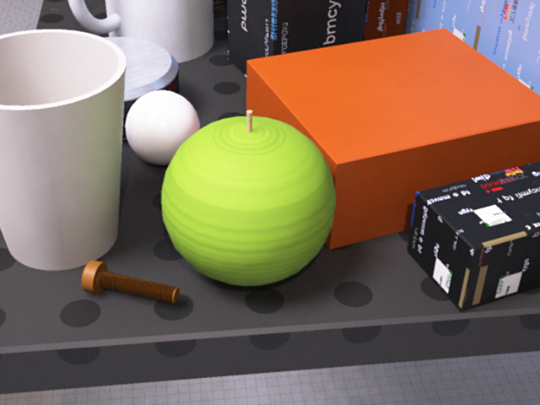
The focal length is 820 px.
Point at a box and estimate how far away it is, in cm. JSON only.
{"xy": [397, 121], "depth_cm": 42.1}
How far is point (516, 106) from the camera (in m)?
0.437
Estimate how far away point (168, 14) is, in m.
0.566
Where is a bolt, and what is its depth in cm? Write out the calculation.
Location: (125, 283)
Edge pixels: (83, 274), (177, 297)
Size in pixels = sqrt((177 - 83)^2 + (297 - 274)^2) = 97 px
Physical size ≈ 4.6 cm
Depth = focal length * physical size / size in pixels = 820 * 4.6 / 97 = 38.9 cm
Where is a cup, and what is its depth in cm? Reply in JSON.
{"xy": [60, 146], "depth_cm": 35.3}
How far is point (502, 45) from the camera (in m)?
0.485
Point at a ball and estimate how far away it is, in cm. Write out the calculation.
Location: (160, 126)
Edge pixels: (135, 152), (183, 97)
Size in pixels = sqrt((183 - 135)^2 + (152 - 97)^2) = 73 px
Physical size ≈ 4.1 cm
Depth = focal length * physical size / size in pixels = 820 * 4.1 / 73 = 46.1 cm
